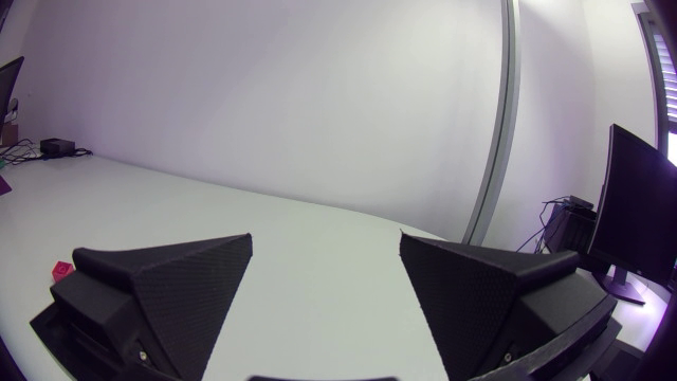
Question: How far away from the viewer does point (380, 57) sit?
Answer: Around 71.4 cm.

Question: Depth of point (246, 240) from the viewer?
Answer: I'd estimate 10.3 cm.

Question: Estimate how far point (246, 240) lies from point (380, 57) in the physical scene.
Answer: About 77.2 cm apart.

Question: Guess how far point (377, 178) is from the lens.
Answer: 80.3 cm from the camera.

